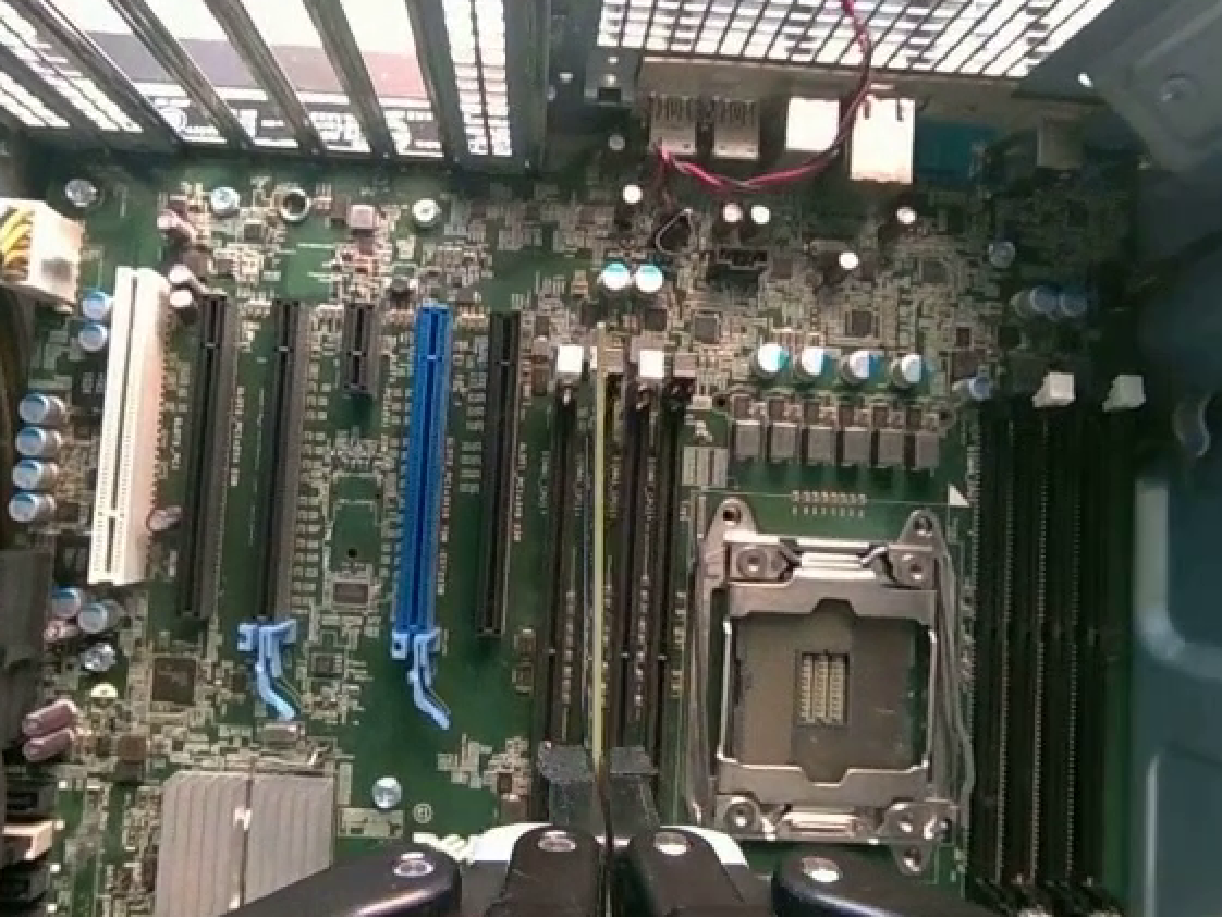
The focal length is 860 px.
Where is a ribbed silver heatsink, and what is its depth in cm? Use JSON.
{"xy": [245, 850], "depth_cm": 23.0}
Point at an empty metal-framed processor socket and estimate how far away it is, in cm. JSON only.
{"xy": [820, 676], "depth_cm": 24.3}
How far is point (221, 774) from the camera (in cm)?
23.3
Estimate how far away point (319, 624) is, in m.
0.241
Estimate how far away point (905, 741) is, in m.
0.242
